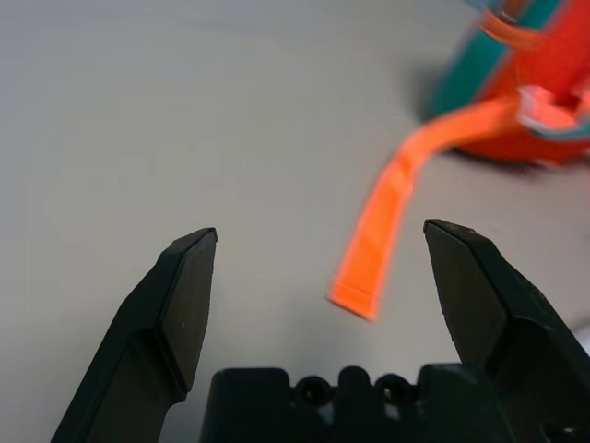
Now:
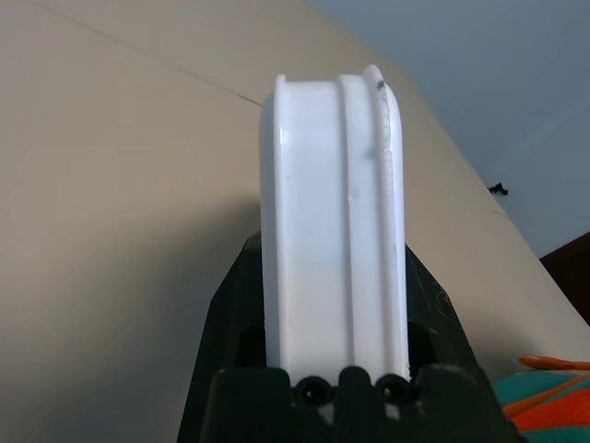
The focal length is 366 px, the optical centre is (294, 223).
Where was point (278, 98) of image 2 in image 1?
moved
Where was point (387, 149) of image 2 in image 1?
moved
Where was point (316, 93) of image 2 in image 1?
moved
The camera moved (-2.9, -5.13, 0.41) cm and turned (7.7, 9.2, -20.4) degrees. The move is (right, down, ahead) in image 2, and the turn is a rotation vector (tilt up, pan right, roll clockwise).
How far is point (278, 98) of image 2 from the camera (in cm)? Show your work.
Same point in image 1: it moved, so can't triangulate
Depth by eye ≈ 7.1 cm
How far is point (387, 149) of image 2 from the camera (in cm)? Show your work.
Same point in image 1: it moved, so can't triangulate
Depth by eye ≈ 7.0 cm
